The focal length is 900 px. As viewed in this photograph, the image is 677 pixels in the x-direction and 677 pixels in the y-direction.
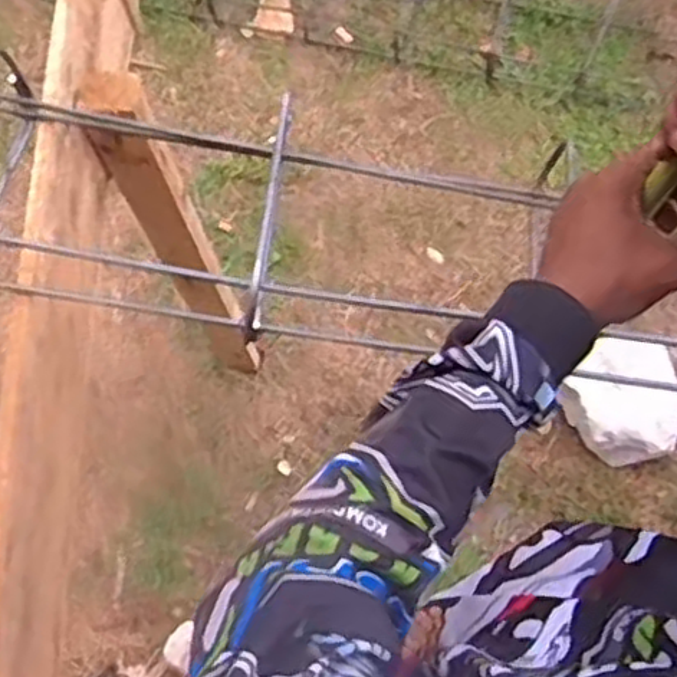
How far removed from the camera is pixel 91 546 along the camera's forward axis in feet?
4.614

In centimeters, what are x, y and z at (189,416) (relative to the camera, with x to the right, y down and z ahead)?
(-24.8, 12.9, 148.1)

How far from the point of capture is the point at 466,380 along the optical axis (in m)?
0.477

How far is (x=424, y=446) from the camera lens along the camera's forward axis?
0.449 metres

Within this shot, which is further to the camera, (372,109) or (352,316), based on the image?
(372,109)

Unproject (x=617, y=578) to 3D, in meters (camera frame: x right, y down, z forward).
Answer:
(0.151, 0.130, 0.489)

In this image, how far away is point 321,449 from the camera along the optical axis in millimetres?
1487

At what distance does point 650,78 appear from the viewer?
174.1 centimetres

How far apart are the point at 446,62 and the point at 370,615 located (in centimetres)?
150.2

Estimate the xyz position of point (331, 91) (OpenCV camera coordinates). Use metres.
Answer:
(-0.014, -0.472, 1.727)

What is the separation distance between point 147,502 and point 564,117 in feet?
3.426

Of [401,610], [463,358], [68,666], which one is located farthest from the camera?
[68,666]

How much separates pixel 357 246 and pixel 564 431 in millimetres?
486

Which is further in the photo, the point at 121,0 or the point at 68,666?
the point at 68,666

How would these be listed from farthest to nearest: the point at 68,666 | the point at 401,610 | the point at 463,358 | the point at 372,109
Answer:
the point at 372,109, the point at 68,666, the point at 463,358, the point at 401,610

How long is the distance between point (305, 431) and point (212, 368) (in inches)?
7.51

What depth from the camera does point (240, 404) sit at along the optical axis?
1504mm

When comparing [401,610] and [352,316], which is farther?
[352,316]

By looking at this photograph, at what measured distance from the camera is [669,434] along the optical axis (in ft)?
4.724

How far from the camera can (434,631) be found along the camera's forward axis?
1.690ft

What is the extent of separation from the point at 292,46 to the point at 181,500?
35.41 inches

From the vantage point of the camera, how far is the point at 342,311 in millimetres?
1552

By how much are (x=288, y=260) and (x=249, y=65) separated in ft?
1.393
